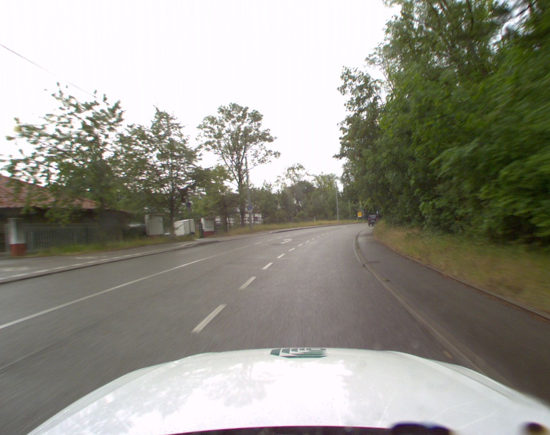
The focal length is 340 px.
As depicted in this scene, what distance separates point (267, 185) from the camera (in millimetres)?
59069

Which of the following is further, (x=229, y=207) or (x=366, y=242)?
(x=229, y=207)

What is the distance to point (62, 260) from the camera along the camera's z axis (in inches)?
514

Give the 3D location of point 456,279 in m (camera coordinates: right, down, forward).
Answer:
(3.75, 1.25, 6.83)

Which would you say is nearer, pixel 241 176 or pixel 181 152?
pixel 181 152

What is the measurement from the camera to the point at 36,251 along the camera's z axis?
17407 mm

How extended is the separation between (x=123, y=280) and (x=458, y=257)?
8284 mm

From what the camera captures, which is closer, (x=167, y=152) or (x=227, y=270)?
(x=227, y=270)

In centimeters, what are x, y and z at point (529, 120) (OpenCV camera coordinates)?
(457, -172, 588)

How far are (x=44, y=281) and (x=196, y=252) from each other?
24.5 ft

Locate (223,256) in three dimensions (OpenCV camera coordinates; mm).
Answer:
(-2047, 1558, 13970)

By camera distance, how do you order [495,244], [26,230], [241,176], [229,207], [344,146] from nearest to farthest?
[495,244] → [26,230] → [344,146] → [229,207] → [241,176]

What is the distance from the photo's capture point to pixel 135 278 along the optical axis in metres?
9.09

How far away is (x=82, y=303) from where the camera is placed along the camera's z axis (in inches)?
254

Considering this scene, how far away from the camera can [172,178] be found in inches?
892

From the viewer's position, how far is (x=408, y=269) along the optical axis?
28.6 feet

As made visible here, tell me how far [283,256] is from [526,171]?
912 centimetres

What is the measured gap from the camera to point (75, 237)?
66.9 ft

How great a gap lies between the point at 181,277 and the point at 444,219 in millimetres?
8414

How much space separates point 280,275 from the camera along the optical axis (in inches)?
364

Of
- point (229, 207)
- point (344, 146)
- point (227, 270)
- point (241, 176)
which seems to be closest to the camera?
point (227, 270)

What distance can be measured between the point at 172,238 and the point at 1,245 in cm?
945

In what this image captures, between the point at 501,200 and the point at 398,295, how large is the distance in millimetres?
3302
